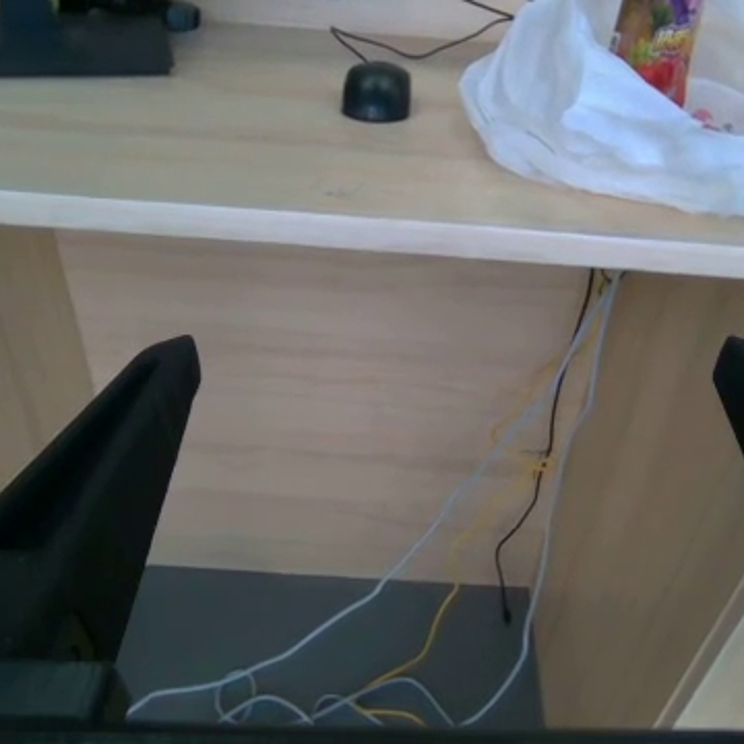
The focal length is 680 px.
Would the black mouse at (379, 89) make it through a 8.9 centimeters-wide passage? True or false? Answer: true
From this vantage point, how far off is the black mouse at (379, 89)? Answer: The camera is 48.0 centimeters from the black mouse at (379, 89).
